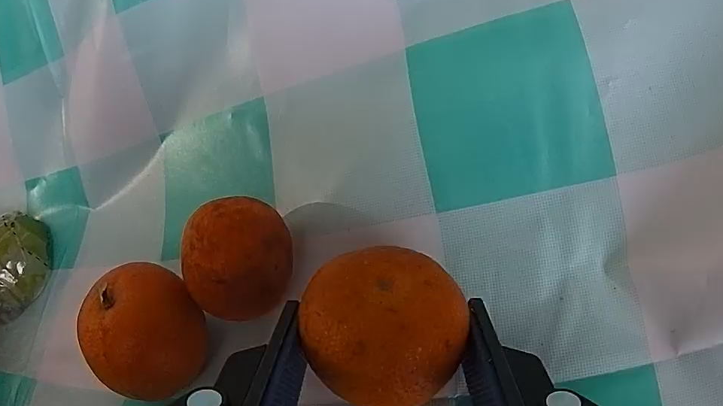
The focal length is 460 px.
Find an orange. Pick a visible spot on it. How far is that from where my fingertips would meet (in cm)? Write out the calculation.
Where the fingertips would meet: pixel (387, 329), depth ≈ 12.9 cm
Orange: pixel (236, 246), depth ≈ 12.6 cm
Ahead = object depth - fingertip depth = 12.6 - 12.9 = -0.3 cm
Right of the fingertips ≈ -4.3 cm
Down from the fingertips ≈ -2.4 cm
Distance = √(ahead² + right² + down²) = √((-0.3)² + (-4.3)² + (-2.4)²) = 4.9 cm
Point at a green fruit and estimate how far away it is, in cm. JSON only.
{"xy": [6, 257], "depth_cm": 16.6}
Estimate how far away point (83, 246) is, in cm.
19.0
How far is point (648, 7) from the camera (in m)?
0.117
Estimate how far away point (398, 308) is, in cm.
10.0
